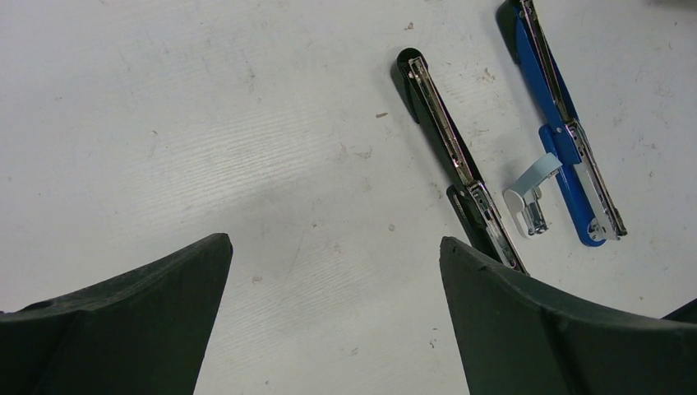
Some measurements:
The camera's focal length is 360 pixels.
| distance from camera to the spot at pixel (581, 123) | 40.1 centimetres. |
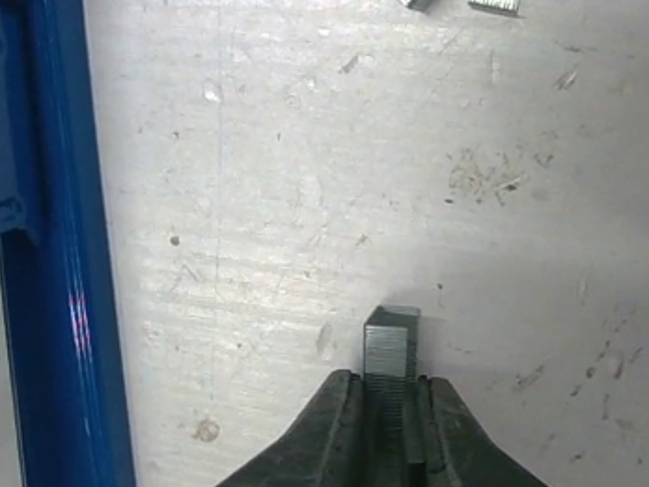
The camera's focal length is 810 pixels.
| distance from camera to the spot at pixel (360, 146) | 14.5 centimetres. |
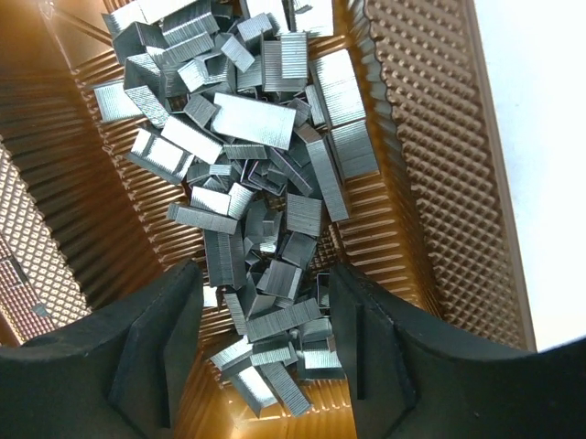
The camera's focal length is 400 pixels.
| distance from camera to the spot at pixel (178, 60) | 11.7 centimetres. |
